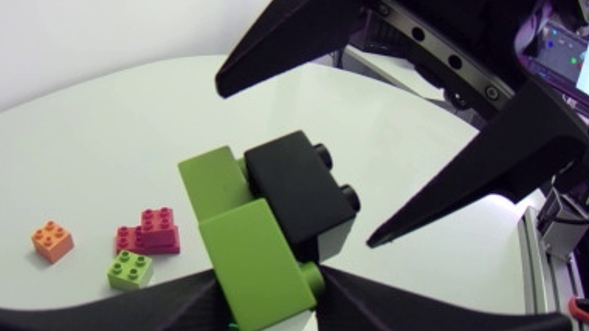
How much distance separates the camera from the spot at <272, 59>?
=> approximately 12.9 centimeters
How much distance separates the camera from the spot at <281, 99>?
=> approximately 72.3 centimeters
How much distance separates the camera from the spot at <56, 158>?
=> approximately 40.6 centimeters
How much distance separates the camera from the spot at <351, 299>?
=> approximately 7.0 centimeters
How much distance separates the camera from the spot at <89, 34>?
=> approximately 63.3 centimeters
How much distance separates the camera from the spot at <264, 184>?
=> approximately 10.0 centimeters
